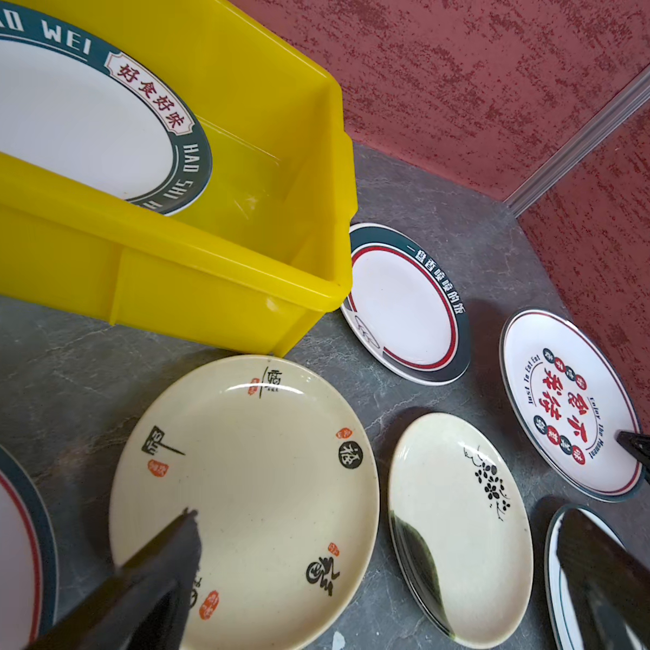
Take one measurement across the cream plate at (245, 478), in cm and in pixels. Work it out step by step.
Actual size ≈ 15.1 cm
Edges: (110, 502), (379, 502)
Size in the image = 379 - 110 = 269 px
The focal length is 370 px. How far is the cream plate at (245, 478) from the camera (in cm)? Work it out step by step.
Depth = focal length · actual size / size in the image = 370 · 15.1 / 269 = 20.8 cm
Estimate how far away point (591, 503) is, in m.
0.427
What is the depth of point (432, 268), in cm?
44.1
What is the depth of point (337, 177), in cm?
25.8
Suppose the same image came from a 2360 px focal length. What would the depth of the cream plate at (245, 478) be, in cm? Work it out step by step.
Depth = focal length · actual size / size in the image = 2360 · 15.1 / 269 = 132.5 cm
